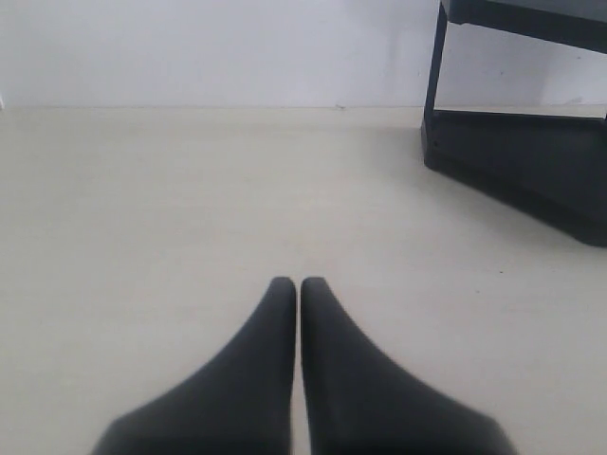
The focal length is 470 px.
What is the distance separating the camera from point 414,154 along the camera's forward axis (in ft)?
1.822

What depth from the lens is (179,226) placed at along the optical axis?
0.448 meters

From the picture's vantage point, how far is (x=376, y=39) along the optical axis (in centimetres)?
62.3

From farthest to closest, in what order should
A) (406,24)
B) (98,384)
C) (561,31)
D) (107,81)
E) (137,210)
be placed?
1. (107,81)
2. (406,24)
3. (137,210)
4. (561,31)
5. (98,384)

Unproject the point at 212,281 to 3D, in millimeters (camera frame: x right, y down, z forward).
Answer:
(-73, 62, 386)

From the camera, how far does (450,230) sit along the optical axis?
1.418ft

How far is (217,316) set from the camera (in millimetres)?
355

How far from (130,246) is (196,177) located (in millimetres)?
123

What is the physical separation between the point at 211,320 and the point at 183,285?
48 mm

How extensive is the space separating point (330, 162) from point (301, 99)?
0.174 meters

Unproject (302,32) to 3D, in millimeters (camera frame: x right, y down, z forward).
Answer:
(0, -231, 624)

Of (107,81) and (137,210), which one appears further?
(107,81)

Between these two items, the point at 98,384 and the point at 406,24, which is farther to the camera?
the point at 406,24

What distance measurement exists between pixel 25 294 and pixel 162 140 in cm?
27.2

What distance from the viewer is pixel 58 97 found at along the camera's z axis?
27.40 inches

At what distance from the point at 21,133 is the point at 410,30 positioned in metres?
0.534

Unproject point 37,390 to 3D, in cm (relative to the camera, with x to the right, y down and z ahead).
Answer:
(-17.4, 12.1, 31.0)

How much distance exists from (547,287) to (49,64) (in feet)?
2.231

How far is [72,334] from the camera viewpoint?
0.347m

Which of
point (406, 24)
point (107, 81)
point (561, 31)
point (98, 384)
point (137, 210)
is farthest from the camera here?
point (107, 81)

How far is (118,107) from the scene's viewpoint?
0.699m

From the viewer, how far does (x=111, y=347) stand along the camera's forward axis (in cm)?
33.6

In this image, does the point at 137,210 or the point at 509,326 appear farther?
the point at 137,210
